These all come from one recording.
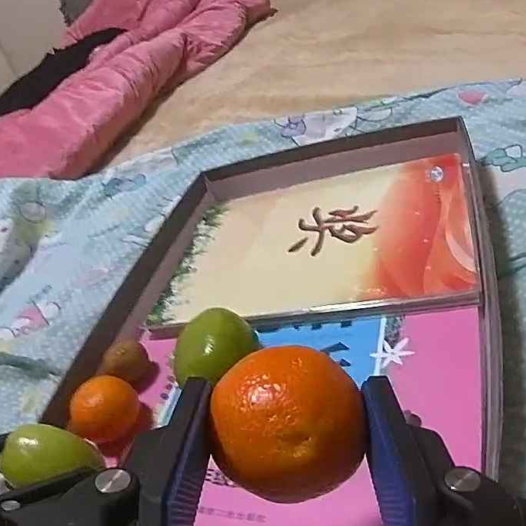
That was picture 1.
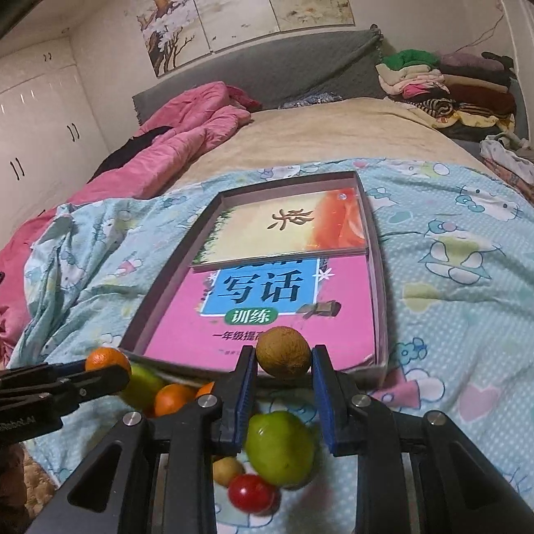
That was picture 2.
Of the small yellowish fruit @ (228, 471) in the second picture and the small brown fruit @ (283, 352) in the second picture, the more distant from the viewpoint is the small yellowish fruit.
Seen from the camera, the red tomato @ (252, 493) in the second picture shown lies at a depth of 115mm.
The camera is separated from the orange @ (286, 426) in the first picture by 97mm.
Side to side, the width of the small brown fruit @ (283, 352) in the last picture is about 25mm.
